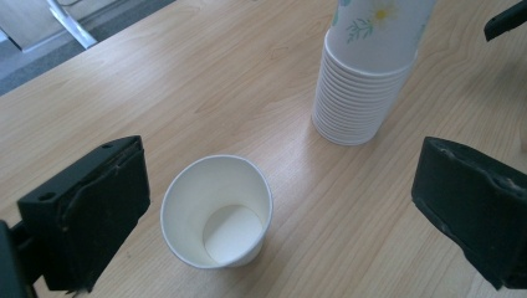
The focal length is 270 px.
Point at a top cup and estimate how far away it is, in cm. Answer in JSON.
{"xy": [375, 31], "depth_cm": 17.3}
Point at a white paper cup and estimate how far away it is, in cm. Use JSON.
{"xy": [216, 207], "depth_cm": 24.6}
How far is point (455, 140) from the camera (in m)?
0.28
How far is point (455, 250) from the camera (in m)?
0.22
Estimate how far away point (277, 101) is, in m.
0.31
